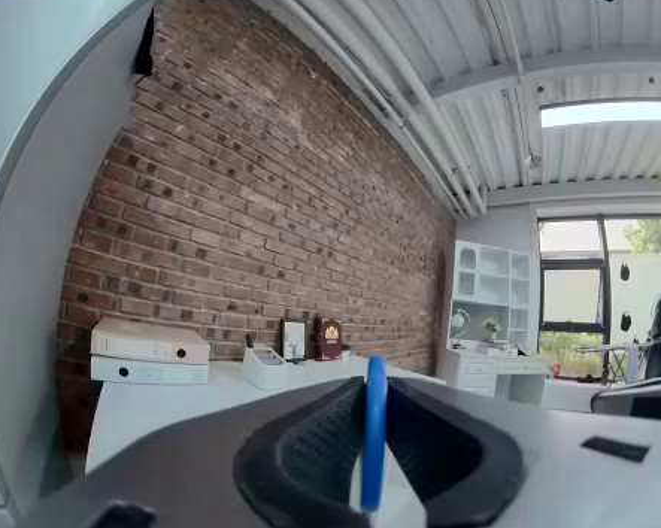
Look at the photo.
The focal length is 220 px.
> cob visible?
Nope
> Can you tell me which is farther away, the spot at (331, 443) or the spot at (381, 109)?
The spot at (381, 109)
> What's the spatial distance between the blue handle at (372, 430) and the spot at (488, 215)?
About 3.61m
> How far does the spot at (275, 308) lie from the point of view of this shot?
About 1.07m
